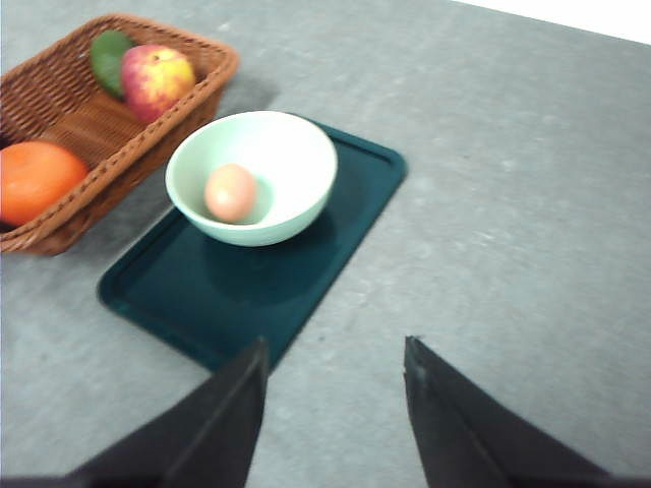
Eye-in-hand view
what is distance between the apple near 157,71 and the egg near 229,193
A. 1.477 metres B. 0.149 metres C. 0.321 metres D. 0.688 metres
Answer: B.
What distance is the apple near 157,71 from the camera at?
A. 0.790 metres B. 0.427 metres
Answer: B.
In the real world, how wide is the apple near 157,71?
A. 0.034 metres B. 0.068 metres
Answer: B.
